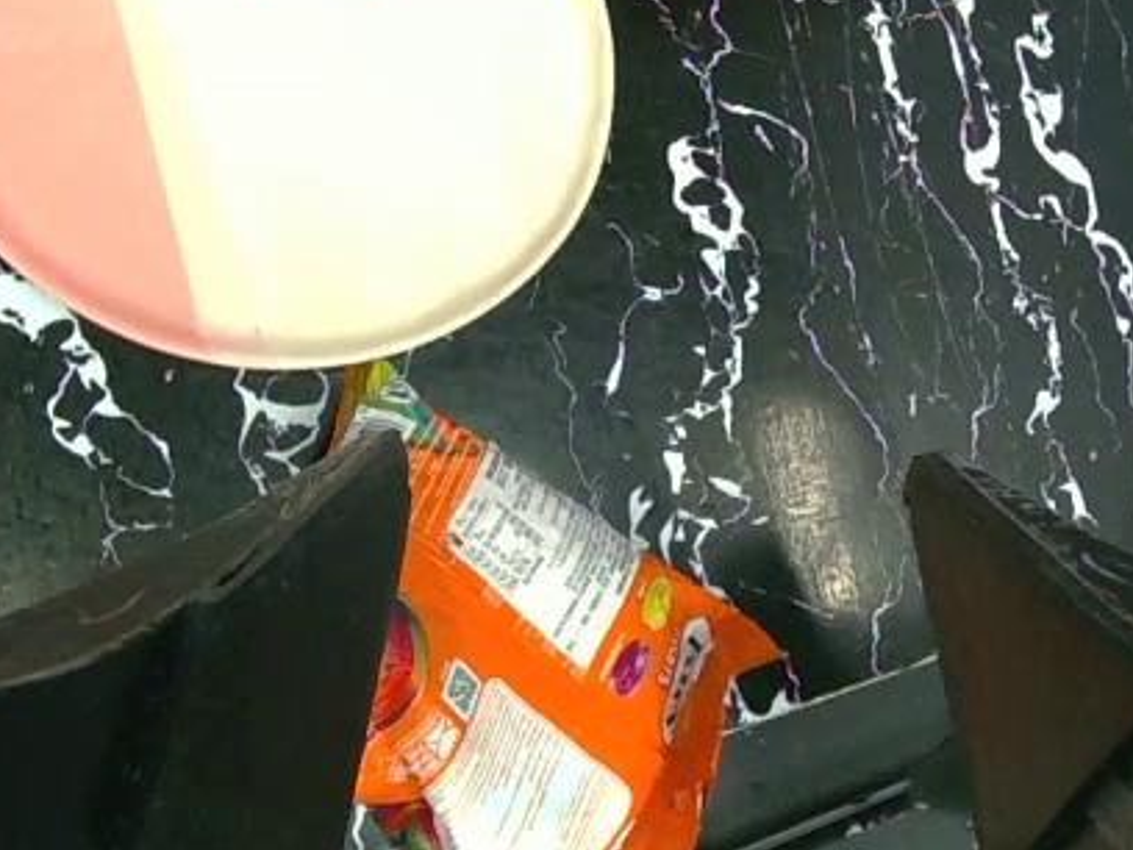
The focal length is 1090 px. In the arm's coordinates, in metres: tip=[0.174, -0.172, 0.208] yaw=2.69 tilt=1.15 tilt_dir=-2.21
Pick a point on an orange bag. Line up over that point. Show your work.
Orange bag: at (556, 668)
Spot straight below the gripper: (449, 529)
Gap right in the image ≈ 0.034 m
Gap up in the image ≈ -0.037 m
Image right, in the arm's axes = (cos(yaw), sin(yaw)) = (cos(2.69), sin(2.69)) = (-0.900, 0.436)
Image up, in the arm's axes = (-sin(yaw), cos(yaw)) = (-0.436, -0.900)
Move = gap right × image right + gap up × image up = 0.034 × (-0.900, 0.436) + (-0.037) × (-0.436, -0.900) = (-0.014, 0.048) m
Goal = tip + move = (0.174, -0.172) + (-0.014, 0.048) = (0.160, -0.124) m
Distance to move = √((-0.014)² + 0.048²) = 0.050 m
Already lined up (within 0.02 m)? 0.050 ≥ 0.02, so no
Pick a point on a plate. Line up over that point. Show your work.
Plate: at (248, 34)
Spot straight below the gripper: (449, 529)
Gap right in the image ≈ -0.065 m
Gap up in the image ≈ 0.148 m
Image right, in the arm's axes = (cos(yaw), sin(yaw)) = (cos(2.69), sin(2.69)) = (-0.900, 0.436)
Image up, in the arm's axes = (-sin(yaw), cos(yaw)) = (-0.436, -0.900)
Move = gap right × image right + gap up × image up = -0.065 × (-0.900, 0.436) + 0.148 × (-0.436, -0.900) = (-0.006, -0.162) m
Goal = tip + move = (0.174, -0.172) + (-0.006, -0.162) = (0.168, -0.334) m
Distance to move = √((-0.006)² + (-0.162)²) = 0.162 m
Already lined up (within 0.02 m)? 0.162 ≥ 0.02, so no
